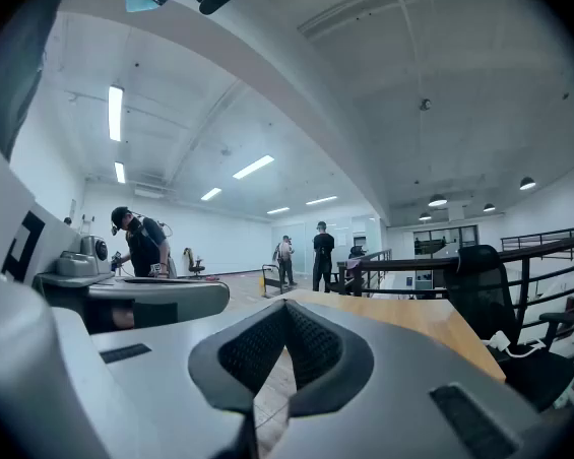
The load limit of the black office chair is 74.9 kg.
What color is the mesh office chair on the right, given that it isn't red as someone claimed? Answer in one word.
Black
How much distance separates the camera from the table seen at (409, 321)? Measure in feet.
1.9 feet
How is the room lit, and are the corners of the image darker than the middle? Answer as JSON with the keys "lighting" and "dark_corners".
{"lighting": "ceiling lights", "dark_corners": true}
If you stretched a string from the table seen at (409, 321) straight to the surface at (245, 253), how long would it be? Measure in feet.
22.3 feet
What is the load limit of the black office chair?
74.9 kg
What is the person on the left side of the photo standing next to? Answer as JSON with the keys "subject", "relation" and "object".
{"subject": "person on the left", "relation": "next to", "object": "grey and white equipment"}
